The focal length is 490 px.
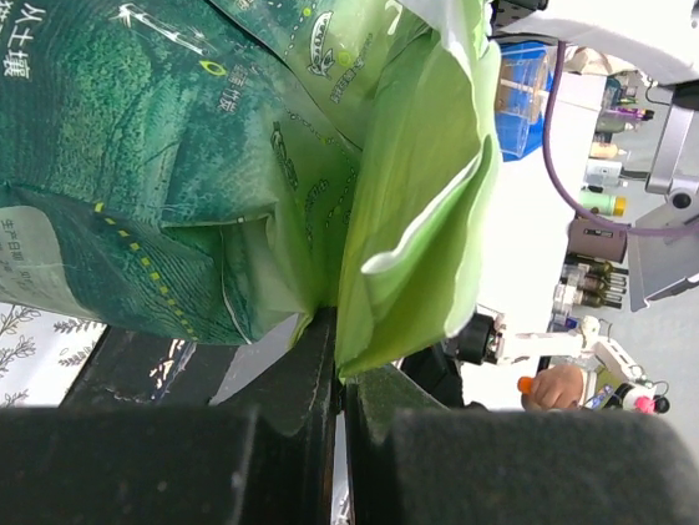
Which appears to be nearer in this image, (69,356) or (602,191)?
(69,356)

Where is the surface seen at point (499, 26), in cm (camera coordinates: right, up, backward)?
(12.4, 19.6, -40.4)

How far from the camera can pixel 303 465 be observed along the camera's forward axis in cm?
4.6

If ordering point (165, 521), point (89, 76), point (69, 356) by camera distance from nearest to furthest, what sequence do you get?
1. point (165, 521)
2. point (89, 76)
3. point (69, 356)

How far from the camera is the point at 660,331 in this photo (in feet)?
7.545

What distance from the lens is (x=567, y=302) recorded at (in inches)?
92.62

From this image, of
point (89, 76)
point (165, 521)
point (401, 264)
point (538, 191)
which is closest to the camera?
point (165, 521)

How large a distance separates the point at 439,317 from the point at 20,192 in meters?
0.103

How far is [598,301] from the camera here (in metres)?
2.424

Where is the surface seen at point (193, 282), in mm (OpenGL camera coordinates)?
(-40, -5, -124)

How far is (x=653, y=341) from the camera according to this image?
2.292 metres

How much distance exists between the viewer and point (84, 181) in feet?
0.368

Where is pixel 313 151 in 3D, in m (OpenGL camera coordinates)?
(-0.009, 0.029, -0.128)

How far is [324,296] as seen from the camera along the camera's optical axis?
5.09 inches

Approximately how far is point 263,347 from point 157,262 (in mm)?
305

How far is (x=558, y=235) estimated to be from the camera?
8.124 feet

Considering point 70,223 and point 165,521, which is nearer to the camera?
point 165,521

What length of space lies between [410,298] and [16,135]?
10.0cm

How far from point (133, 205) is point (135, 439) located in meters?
0.092

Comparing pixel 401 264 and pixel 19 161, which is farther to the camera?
pixel 19 161

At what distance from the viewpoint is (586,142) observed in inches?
109.26

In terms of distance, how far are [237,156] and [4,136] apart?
0.179ft

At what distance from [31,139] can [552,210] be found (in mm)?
2562
